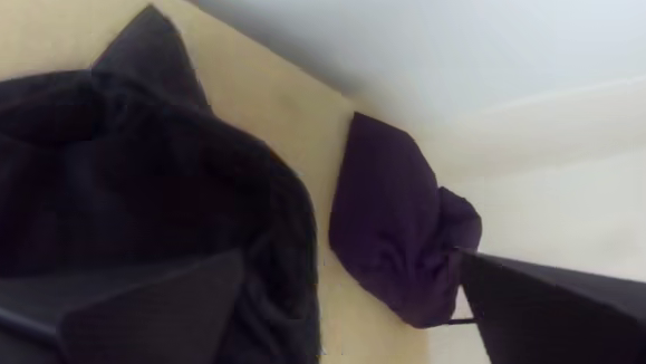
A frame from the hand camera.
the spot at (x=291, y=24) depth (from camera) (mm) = 448
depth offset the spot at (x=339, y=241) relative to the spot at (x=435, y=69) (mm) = -243
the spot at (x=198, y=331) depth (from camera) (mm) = 84
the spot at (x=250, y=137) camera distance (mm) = 235
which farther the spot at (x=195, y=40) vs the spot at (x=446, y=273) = spot at (x=446, y=273)
